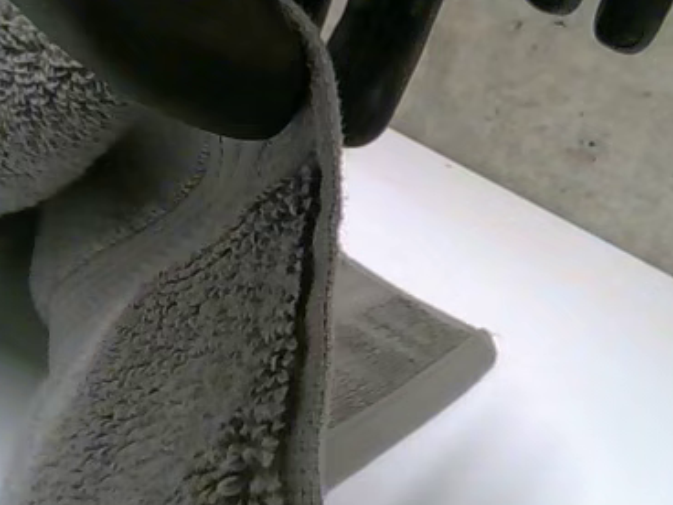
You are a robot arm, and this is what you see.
[INFO] the spot at pixel (489, 454) z-depth: 433mm
[INFO] the spot at pixel (556, 81) depth: 676mm
[INFO] the spot at pixel (416, 253) / the spot at pixel (556, 81) distance: 241mm
[INFO] the spot at pixel (560, 103) distance from lens: 678mm
[INFO] nearer of the spot at pixel (416, 253) and the spot at pixel (491, 132): the spot at pixel (416, 253)
[INFO] dist the spot at pixel (584, 150) to the spot at pixel (659, 282): 139mm
[INFO] 3D distance between the spot at pixel (489, 454) and the spot at pixel (491, 132): 380mm
[INFO] camera range to the spot at pixel (584, 150): 678mm
